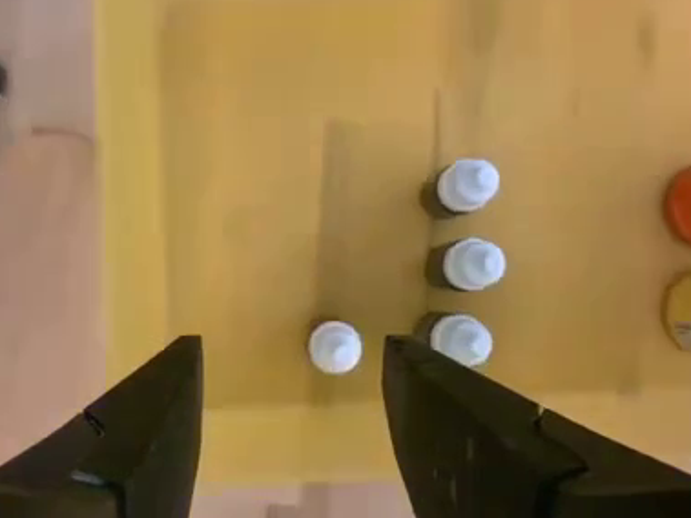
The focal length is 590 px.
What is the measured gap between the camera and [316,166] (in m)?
0.244

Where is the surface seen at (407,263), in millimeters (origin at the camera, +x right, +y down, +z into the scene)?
(24, 2, 247)

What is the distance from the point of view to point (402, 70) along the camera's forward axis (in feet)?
0.824

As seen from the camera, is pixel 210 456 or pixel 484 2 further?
pixel 484 2

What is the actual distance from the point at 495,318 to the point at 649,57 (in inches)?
4.93

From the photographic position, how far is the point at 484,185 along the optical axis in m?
0.205

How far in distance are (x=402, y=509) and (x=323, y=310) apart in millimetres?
85

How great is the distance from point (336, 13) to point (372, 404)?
160mm

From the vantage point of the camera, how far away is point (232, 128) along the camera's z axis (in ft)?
0.787

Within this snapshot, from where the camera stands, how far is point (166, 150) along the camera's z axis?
23.5 centimetres

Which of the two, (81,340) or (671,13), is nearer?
(81,340)

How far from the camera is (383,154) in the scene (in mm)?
248

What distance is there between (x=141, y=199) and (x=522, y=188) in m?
0.155

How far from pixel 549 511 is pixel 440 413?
2.5 centimetres

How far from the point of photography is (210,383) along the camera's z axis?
9.16 inches

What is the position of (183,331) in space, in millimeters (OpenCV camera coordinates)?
(-66, 29, 232)

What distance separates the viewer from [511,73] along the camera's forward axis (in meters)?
0.258

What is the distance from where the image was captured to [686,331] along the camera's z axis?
0.818ft

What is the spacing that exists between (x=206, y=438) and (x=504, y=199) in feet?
0.506

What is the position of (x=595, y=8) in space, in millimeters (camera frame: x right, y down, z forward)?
(101, -103, 264)
